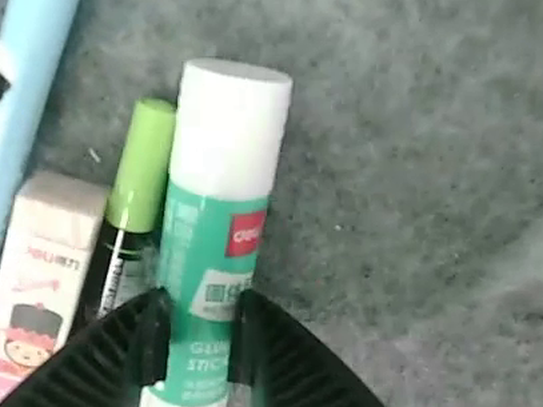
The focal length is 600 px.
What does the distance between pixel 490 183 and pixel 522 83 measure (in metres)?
0.021

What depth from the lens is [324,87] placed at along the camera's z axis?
12.0 centimetres

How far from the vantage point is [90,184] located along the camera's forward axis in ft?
0.403

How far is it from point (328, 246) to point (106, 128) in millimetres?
53

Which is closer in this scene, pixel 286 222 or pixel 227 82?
pixel 227 82

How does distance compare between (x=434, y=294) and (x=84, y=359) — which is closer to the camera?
(x=84, y=359)

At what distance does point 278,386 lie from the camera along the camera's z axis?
0.333 feet

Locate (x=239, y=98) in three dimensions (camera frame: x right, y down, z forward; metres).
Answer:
(-0.006, -0.018, 0.104)

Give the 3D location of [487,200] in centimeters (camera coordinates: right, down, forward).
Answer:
(4.5, -0.1, 13.1)

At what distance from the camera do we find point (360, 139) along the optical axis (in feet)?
0.408

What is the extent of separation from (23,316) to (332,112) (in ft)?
0.244

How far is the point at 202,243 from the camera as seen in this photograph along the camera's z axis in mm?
116

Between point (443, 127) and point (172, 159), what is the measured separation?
0.178 feet

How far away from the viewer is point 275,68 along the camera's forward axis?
0.386 ft

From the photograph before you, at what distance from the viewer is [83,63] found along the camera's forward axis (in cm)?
11.4

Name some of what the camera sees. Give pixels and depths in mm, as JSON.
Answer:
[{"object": "green-and-white glue stick", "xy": [214, 218], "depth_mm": 114}, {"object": "pink-printed eraser", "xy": [35, 276], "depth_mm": 116}, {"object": "light blue pen", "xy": [18, 123], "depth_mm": 108}]

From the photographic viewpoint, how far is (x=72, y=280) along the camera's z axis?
11.6 cm
